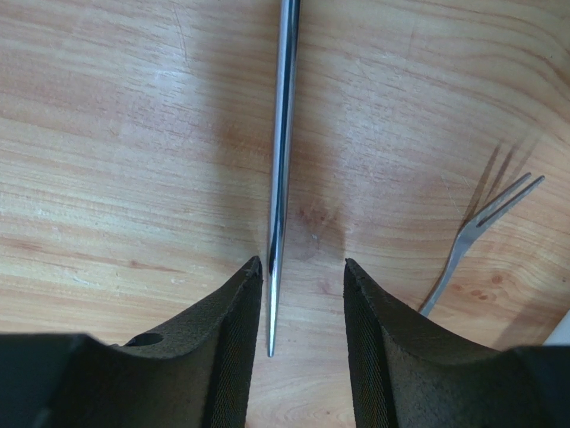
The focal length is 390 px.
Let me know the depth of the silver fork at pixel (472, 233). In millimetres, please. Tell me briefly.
Around 152 mm.
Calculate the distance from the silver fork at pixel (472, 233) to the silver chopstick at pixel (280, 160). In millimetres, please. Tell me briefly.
I'd say 85 mm.
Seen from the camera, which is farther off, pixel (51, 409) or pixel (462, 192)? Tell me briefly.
Probably pixel (462, 192).
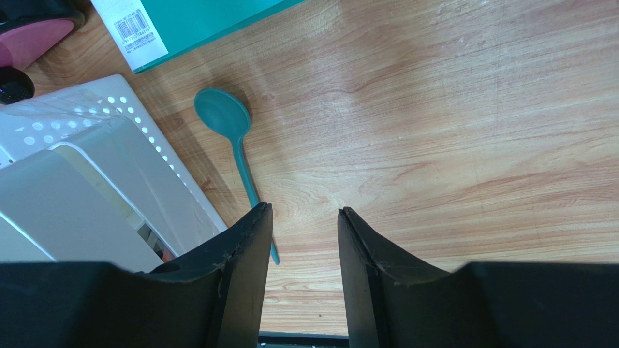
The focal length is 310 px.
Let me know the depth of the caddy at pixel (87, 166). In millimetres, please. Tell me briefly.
Around 172 mm.
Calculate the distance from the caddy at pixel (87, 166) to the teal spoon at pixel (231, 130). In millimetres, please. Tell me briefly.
I'd say 95 mm.
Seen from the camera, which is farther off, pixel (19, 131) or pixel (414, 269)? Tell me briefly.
Probably pixel (19, 131).
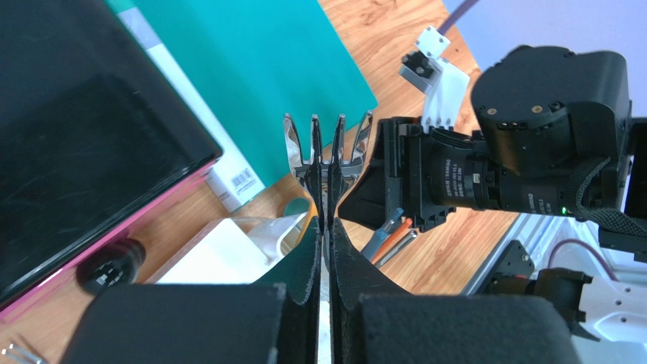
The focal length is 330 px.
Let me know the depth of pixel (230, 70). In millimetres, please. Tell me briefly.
Around 372 mm.
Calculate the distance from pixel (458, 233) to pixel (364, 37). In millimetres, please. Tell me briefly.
I'd say 337 mm.
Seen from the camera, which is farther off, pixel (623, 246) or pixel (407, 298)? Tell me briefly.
Probably pixel (623, 246).
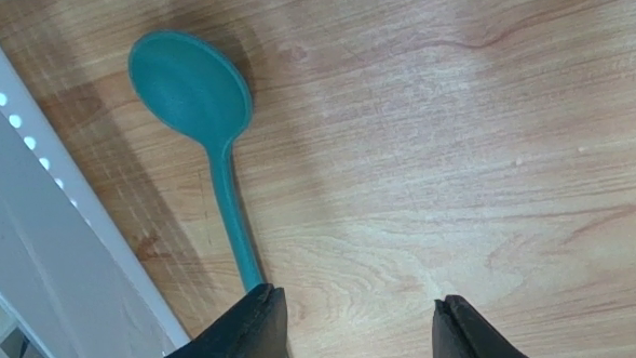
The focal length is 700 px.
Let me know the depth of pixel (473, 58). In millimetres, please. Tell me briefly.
Around 206 mm.
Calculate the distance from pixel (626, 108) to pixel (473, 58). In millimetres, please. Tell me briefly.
I'd say 46 mm.
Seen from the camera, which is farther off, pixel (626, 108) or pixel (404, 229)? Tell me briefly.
Probably pixel (404, 229).
